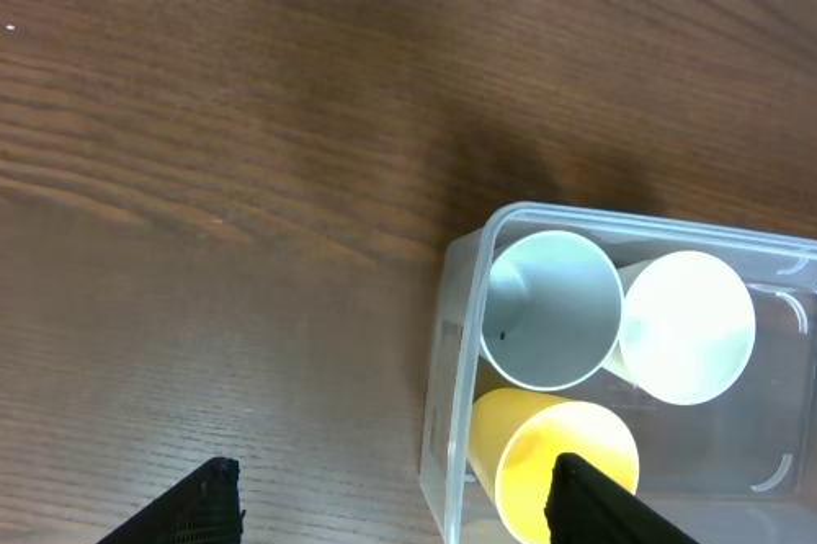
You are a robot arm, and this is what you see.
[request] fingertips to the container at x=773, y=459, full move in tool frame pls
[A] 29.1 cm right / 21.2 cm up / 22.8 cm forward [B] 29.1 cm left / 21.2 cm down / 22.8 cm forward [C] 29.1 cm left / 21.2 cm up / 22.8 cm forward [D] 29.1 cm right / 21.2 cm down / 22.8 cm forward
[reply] [D]
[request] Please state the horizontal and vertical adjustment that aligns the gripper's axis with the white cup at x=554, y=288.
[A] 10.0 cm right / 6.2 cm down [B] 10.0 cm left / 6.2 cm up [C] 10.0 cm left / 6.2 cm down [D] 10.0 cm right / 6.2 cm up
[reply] [A]
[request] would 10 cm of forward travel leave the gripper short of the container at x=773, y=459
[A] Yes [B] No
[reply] [A]
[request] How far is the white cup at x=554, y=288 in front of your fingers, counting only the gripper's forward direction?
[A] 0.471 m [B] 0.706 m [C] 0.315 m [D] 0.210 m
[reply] [D]
